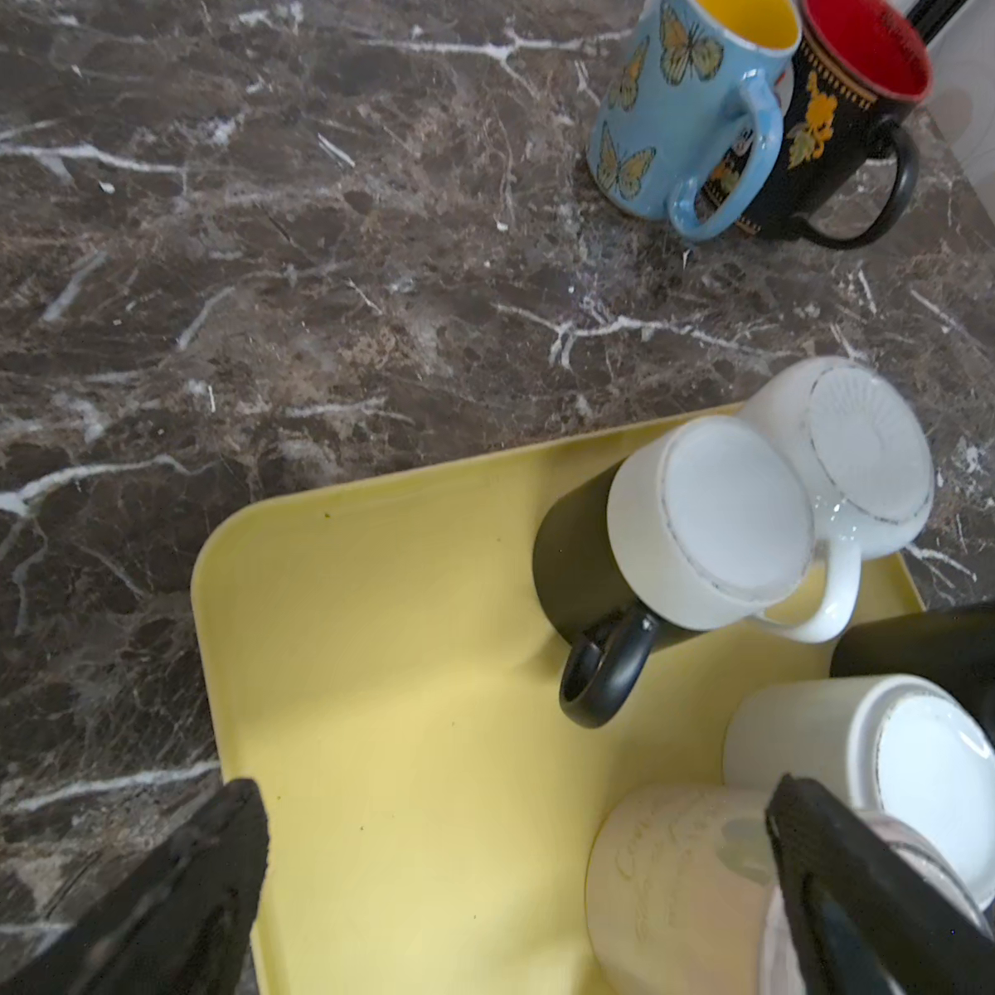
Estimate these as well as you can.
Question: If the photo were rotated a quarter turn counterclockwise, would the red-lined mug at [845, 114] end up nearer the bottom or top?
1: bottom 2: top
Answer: 2

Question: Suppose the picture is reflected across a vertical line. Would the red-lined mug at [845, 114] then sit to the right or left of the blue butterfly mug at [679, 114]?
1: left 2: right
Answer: 1

